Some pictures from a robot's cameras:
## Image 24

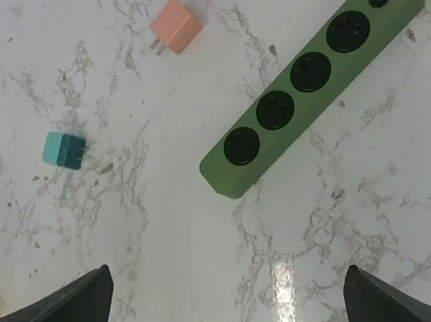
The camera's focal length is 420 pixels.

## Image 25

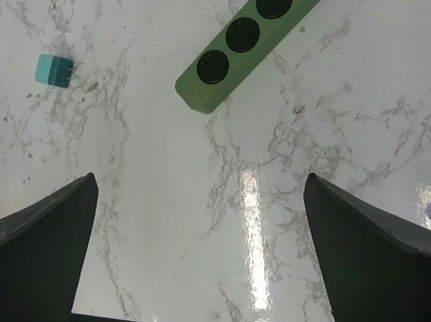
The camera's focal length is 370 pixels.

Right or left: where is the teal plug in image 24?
left
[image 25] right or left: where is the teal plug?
left
